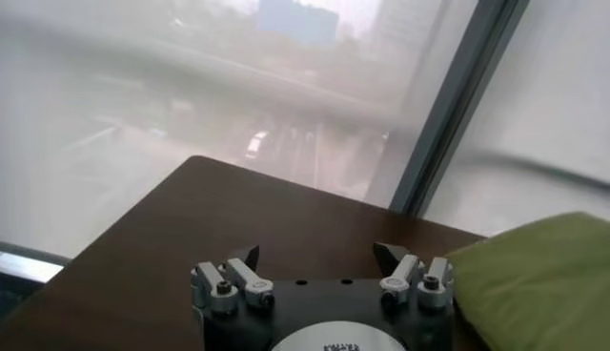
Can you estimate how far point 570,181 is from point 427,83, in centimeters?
47.0 centimeters
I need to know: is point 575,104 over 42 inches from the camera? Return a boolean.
false
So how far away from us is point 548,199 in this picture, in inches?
32.7 inches
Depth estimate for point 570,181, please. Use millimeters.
805 millimeters
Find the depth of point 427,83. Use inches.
28.7 inches
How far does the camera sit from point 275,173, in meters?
0.817 meters
